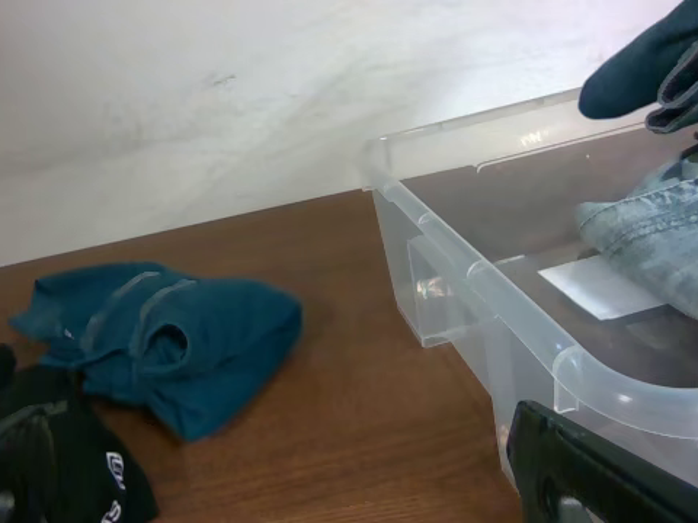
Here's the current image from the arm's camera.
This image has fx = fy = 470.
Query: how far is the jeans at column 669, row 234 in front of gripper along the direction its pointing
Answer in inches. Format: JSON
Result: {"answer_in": 8.7}
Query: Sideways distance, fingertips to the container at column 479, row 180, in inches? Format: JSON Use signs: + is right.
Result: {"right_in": 6.0}
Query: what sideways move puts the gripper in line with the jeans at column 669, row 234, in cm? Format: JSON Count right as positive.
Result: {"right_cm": 25.9}
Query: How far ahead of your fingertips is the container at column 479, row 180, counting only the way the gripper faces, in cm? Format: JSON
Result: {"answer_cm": 28.9}
